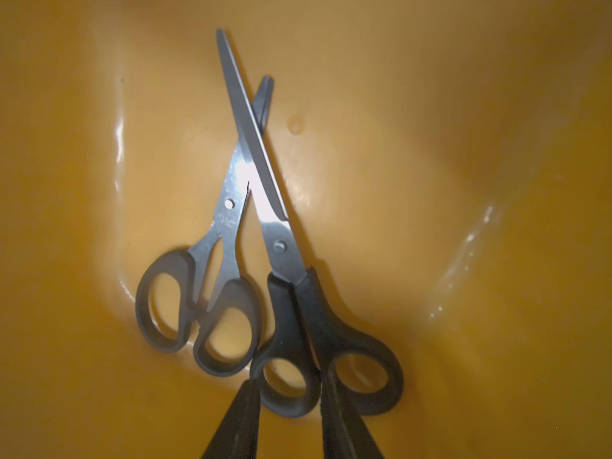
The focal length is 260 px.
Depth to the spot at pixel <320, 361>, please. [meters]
~0.110m.
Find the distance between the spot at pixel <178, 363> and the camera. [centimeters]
~12.8cm.
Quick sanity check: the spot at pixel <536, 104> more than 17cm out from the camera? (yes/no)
No.
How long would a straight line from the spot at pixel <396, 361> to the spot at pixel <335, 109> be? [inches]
~3.7in.
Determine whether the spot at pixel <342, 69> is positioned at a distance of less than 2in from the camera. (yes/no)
No.
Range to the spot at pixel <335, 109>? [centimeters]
~9.5cm.
